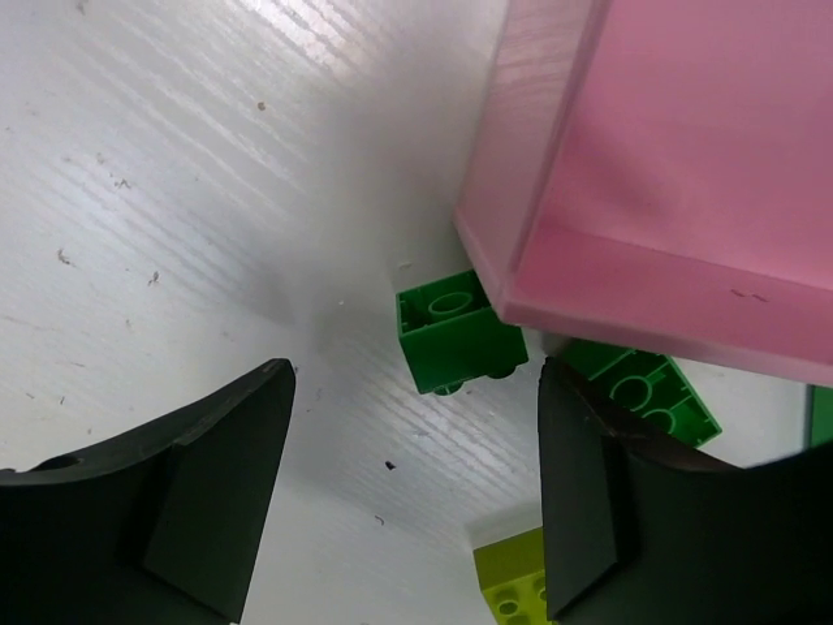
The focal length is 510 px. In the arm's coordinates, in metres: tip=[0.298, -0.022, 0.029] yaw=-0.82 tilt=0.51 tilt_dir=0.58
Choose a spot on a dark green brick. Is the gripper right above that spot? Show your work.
Dark green brick: at (458, 341)
Spot straight below the gripper: (392, 346)
Gap right in the picture ≈ 0.016 m
Gap up in the picture ≈ 0.016 m
Picture right, in the arm's axes = (cos(yaw), sin(yaw)) = (cos(-0.82), sin(-0.82)) = (0.682, -0.731)
Picture up, in the arm's axes = (-sin(yaw), cos(yaw)) = (0.731, 0.682)
Move = gap right × picture right + gap up × picture up = 0.016 × (0.682, -0.731) + 0.016 × (0.731, 0.682) = (0.023, -0.001) m
Target = tip + move = (0.298, -0.022) + (0.023, -0.001) = (0.321, -0.023) m
Length of the move = √(0.023² + (-0.001)²) = 0.023 m
Lined up (within 0.02 m)? 0.023 ≥ 0.02, so no
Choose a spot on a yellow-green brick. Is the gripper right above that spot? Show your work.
Yellow-green brick: at (514, 587)
Spot straight below the gripper: (392, 346)
Gap right in the picture ≈ 0.044 m
Gap up in the picture ≈ -0.093 m
Picture right, in the arm's axes = (cos(yaw), sin(yaw)) = (cos(-0.82), sin(-0.82)) = (0.682, -0.731)
Picture up, in the arm's axes = (-sin(yaw), cos(yaw)) = (0.731, 0.682)
Move = gap right × picture right + gap up × picture up = 0.044 × (0.682, -0.731) + (-0.093) × (0.731, 0.682) = (-0.038, -0.096) m
Target = tip + move = (0.298, -0.022) + (-0.038, -0.096) = (0.260, -0.118) m
Length of the move = √((-0.038)² + (-0.096)²) = 0.103 m
Lined up (within 0.02 m)? 0.103 ≥ 0.02, so no
